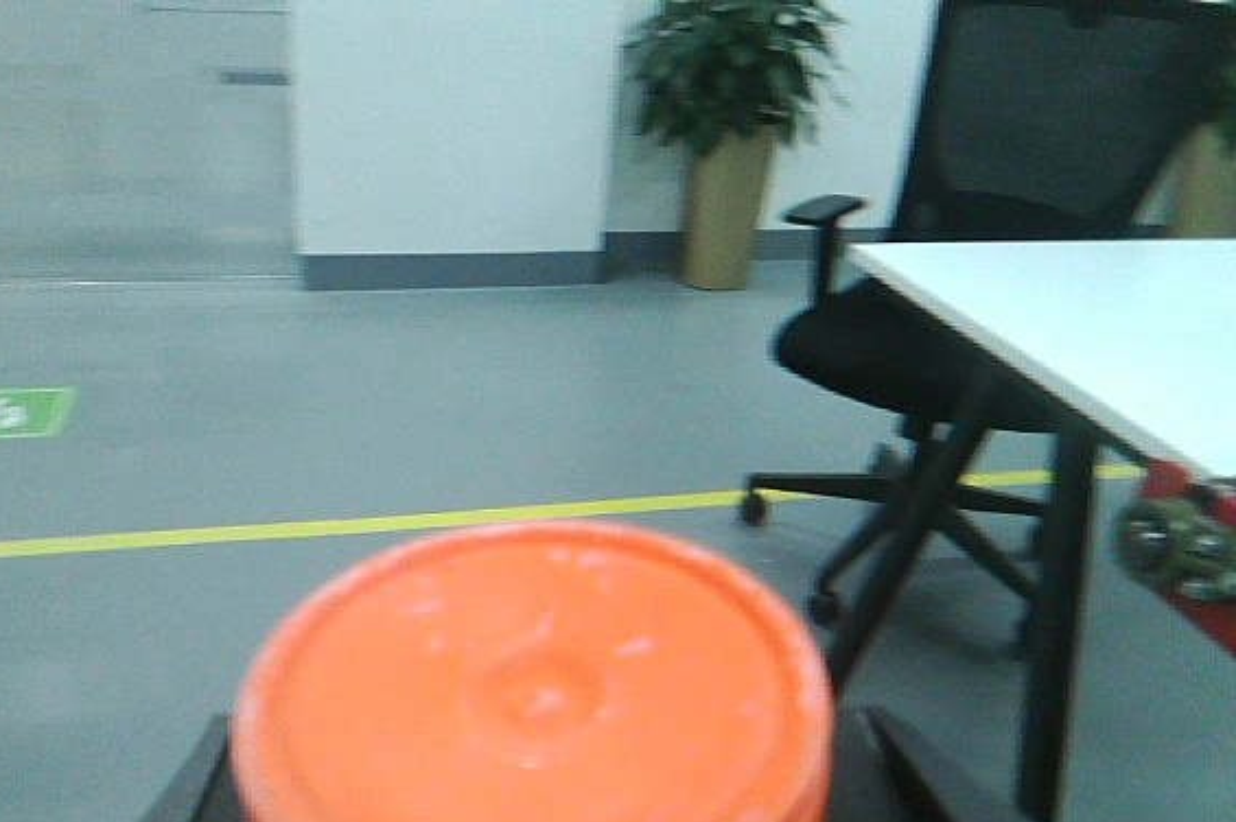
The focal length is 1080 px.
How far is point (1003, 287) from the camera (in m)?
1.298
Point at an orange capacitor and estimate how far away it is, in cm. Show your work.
Location: (537, 744)
Edges: (239, 785), (828, 785)
Span in pixels = 828 - 239 = 589 px
True span ≈ 4.2 cm
Distance from the camera = focal length * true span / span in pixels = 1080 * 4.2 / 589 = 7.7 cm
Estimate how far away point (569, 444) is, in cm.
272.8
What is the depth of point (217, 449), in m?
2.601
